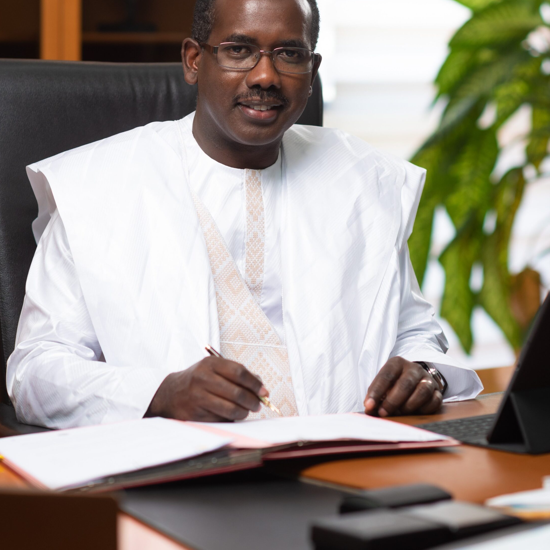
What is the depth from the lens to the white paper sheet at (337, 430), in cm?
197.9
